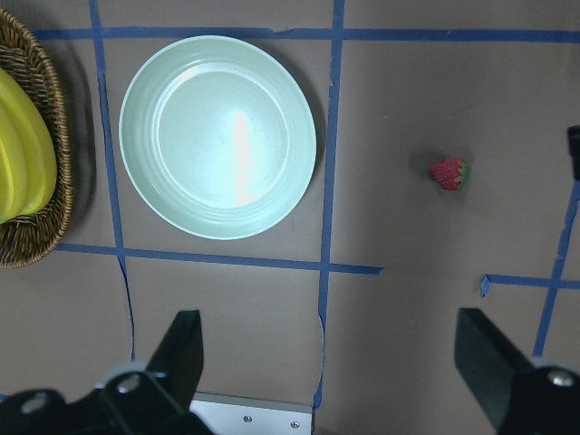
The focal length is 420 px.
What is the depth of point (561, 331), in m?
0.451
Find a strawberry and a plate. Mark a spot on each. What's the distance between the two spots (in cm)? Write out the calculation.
Strawberry: at (449, 172), depth ~ 39.2 cm
Plate: at (218, 136), depth ~ 42.6 cm
Difference across the image ~ 22.4 cm
Depth difference = 42.6 - 39.2 = 3.4 cm
Total distance = sqrt(difference across the image**2 + depth difference**2) = sqrt(22.4**2 + 3.4**2) = 22.7 cm
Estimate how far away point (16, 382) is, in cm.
57.6
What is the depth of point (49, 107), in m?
0.432
